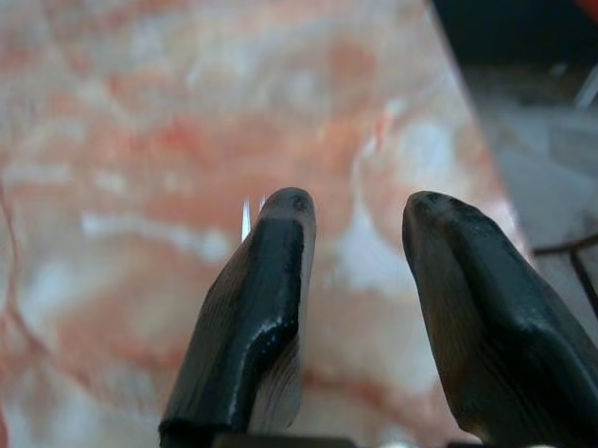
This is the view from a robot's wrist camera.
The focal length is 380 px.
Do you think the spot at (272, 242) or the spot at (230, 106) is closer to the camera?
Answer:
The spot at (272, 242), by the look of it.
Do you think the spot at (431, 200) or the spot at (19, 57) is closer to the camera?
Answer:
The spot at (431, 200), by the look of it.
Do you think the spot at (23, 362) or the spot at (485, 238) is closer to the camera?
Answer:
The spot at (485, 238), by the look of it.
